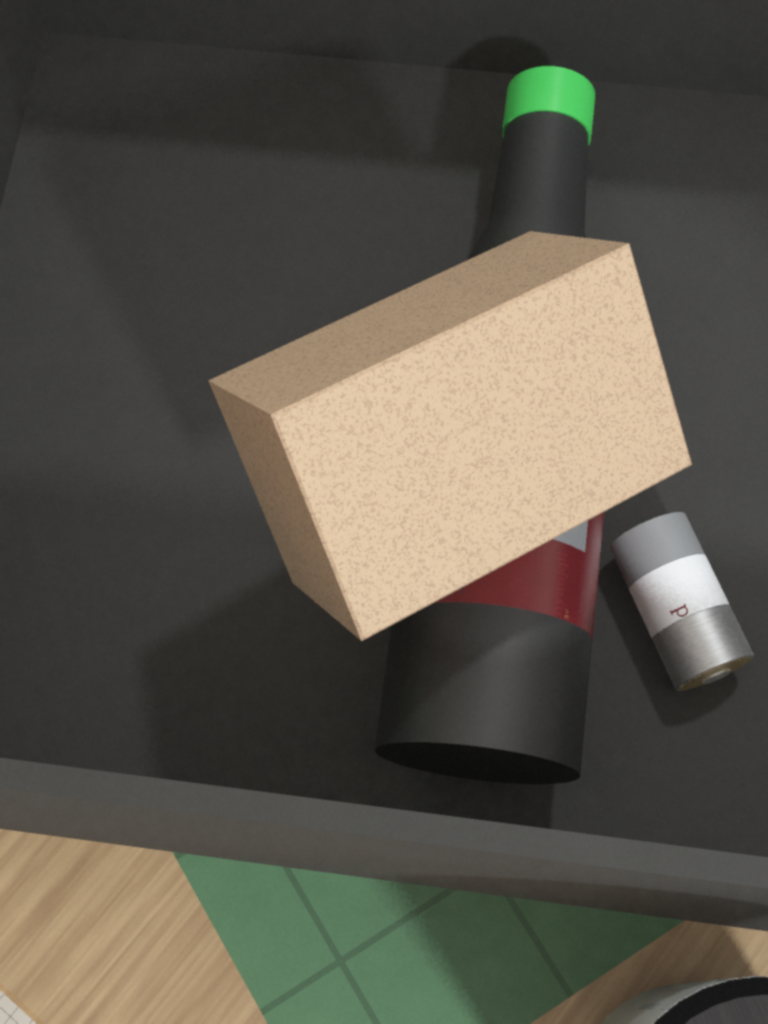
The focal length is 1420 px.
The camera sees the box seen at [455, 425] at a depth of 347 millimeters.
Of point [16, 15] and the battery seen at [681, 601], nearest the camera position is the battery seen at [681, 601].
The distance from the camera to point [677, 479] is 472 millimeters.
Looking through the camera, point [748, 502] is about 468 millimeters away.
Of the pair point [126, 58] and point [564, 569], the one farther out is point [126, 58].
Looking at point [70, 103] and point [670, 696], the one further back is point [70, 103].
